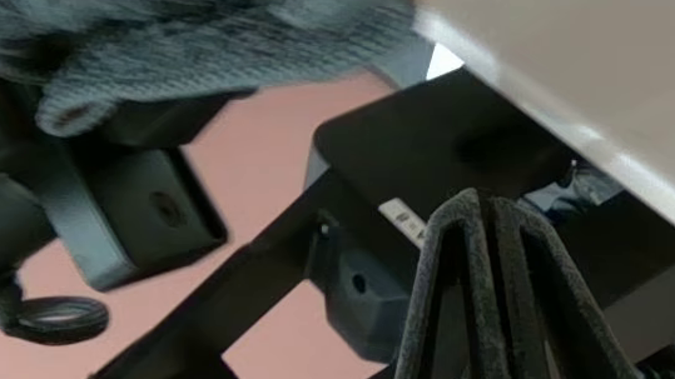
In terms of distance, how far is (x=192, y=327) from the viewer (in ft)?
1.073

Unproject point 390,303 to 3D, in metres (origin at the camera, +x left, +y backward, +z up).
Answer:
(-0.020, -0.297, -0.043)

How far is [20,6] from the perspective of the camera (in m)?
0.183

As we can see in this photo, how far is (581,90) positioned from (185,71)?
18.8 centimetres

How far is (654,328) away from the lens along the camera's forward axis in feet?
1.258

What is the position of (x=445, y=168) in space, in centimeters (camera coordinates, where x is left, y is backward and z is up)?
(-4.5, -33.3, 0.8)

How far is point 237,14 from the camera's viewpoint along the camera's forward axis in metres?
0.162

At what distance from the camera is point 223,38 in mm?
162

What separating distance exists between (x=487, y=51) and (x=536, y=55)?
0.020m

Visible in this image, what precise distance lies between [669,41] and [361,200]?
13.7 centimetres

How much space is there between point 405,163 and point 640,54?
10.3 centimetres

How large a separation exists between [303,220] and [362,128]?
0.050 metres

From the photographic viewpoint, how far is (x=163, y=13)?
16.9 cm

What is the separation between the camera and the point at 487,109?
36.4 centimetres

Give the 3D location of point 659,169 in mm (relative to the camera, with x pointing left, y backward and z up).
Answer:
(-117, -284, 7)

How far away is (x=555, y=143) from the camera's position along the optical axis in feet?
1.179

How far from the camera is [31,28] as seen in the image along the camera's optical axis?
0.610 ft
